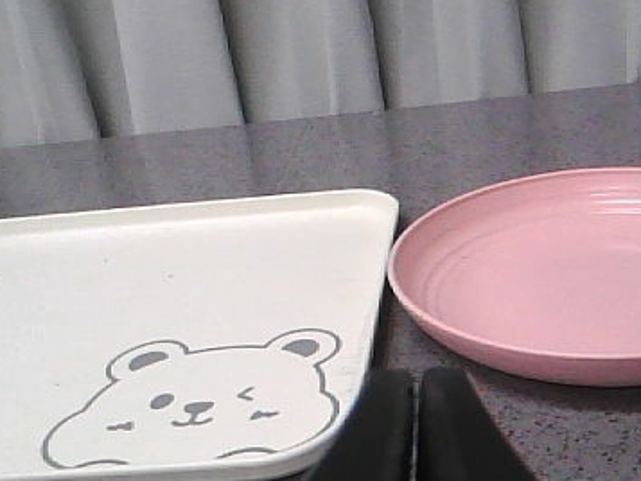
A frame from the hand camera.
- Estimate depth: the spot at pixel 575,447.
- 0.309 m
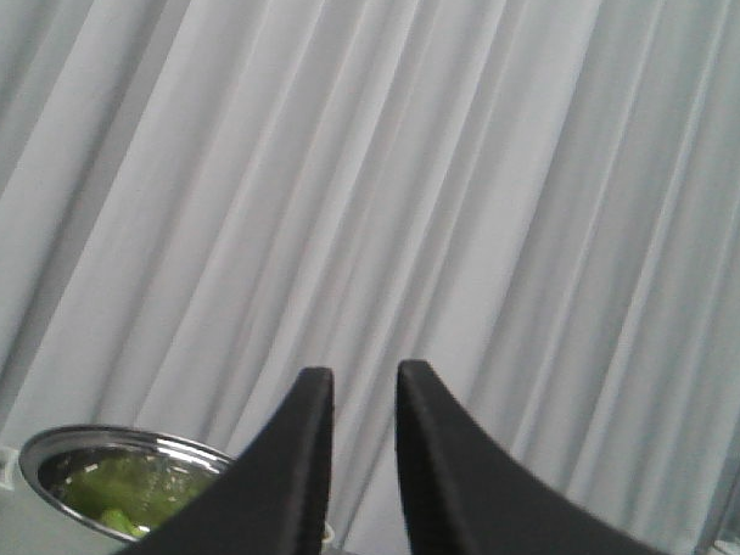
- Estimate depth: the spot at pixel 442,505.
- 0.074 m
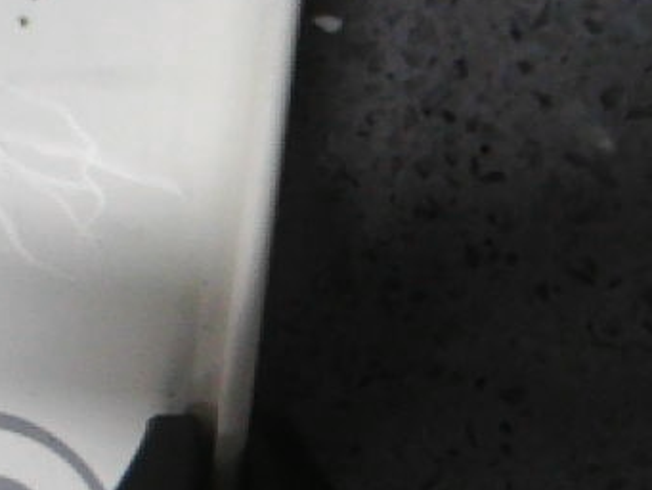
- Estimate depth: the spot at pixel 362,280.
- 0.113 m
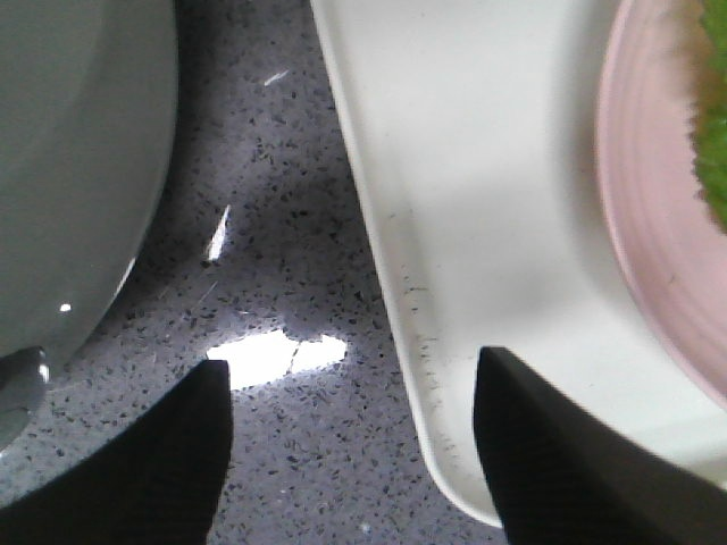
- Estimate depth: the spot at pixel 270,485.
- 0.201 m
